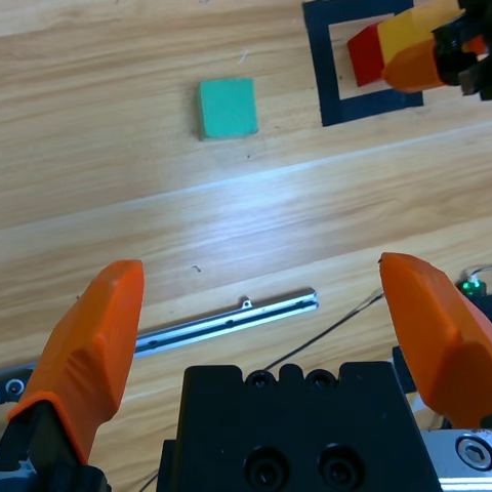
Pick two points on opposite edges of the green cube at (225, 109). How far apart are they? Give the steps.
True size ≈ 4.3 cm
Opposite edges: (222, 78), (228, 138)
Size in the image = √((228 − 222)² + (138 − 78)²) = 60 px
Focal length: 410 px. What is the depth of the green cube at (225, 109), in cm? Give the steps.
Depth = focal length × true size ÷ size in the image = 410 × 4.3 ÷ 60 = 29.4 cm
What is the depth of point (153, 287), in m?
0.351
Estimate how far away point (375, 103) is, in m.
0.362
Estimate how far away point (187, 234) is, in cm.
34.9
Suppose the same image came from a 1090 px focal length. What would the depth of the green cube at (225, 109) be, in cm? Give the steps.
Depth = focal length × true size ÷ size in the image = 1090 × 4.3 ÷ 60 = 78.1 cm
